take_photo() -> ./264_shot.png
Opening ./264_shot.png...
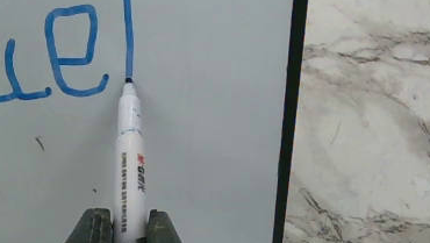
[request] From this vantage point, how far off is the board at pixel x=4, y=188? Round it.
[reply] 8 inches.
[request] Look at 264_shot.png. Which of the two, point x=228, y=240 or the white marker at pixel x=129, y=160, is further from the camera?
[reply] Point x=228, y=240.
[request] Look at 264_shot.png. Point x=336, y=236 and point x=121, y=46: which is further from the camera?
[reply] Point x=336, y=236.
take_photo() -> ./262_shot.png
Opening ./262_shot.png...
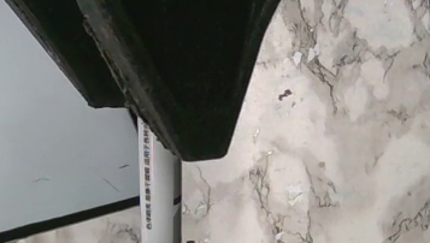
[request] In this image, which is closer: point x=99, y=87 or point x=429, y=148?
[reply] Point x=99, y=87.
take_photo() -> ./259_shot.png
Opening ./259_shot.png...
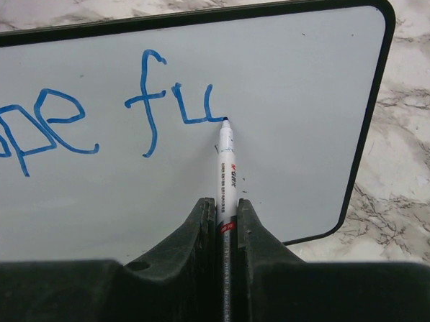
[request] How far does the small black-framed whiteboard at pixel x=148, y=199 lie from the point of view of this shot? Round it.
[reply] 9 inches.
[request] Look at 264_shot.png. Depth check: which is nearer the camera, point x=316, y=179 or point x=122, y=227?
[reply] Point x=122, y=227.
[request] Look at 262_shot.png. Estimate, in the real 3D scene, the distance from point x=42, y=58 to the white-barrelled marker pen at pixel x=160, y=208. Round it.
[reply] 10 inches.
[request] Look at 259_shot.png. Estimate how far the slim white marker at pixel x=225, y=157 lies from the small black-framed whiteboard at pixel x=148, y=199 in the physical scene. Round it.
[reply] 3 inches.
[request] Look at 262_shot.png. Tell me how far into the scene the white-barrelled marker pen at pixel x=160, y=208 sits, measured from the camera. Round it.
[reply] 5 inches.
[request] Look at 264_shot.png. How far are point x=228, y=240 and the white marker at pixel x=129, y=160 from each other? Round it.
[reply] 5 inches.
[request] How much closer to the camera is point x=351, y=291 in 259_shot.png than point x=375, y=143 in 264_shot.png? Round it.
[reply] 13 inches.
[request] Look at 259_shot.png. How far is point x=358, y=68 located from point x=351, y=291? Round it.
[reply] 7 inches.
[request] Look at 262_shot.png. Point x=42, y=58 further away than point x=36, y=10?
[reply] Yes.
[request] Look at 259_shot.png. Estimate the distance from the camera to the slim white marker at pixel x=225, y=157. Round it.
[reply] 6 inches.
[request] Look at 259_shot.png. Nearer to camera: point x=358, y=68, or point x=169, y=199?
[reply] Point x=358, y=68.
